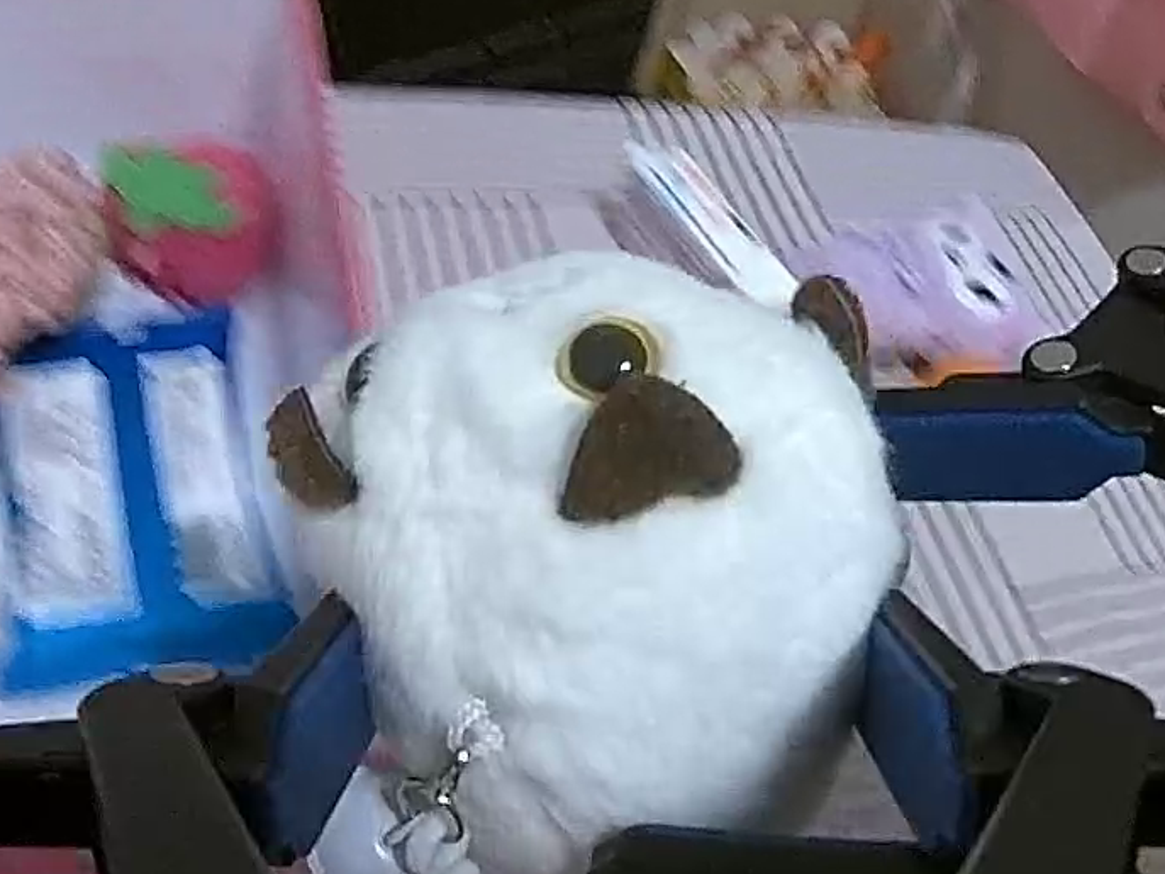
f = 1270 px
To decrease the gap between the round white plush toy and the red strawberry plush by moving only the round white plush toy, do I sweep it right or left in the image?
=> left
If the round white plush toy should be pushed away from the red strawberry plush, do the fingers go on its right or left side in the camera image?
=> left
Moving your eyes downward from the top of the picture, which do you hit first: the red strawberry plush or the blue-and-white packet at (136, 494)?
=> the red strawberry plush
